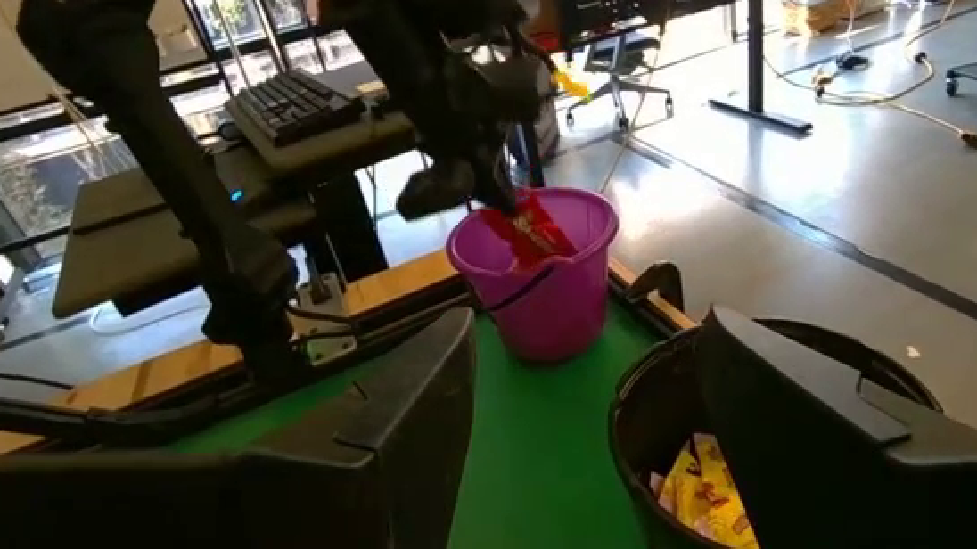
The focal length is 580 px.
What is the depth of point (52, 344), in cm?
235.4
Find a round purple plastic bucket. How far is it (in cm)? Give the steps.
Location: (548, 302)
Edge pixels: (487, 308), (617, 223)
Apparent size = sqrt((617 - 487)^2 + (308 - 223)^2) = 155 px
Physical size: about 14.3 cm
Distance from the camera = focal length * physical size / apparent size = 580 * 14.3 / 155 = 53.5 cm
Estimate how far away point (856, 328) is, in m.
1.736
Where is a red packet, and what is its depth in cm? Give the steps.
Location: (532, 232)
Edge pixels: (512, 243), (550, 217)
Apparent size = sqrt((550 - 512)^2 + (243 - 217)^2) = 46 px
Physical size: about 4.3 cm
Distance from the camera = focal length * physical size / apparent size = 580 * 4.3 / 46 = 54.2 cm
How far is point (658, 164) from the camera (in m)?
3.003
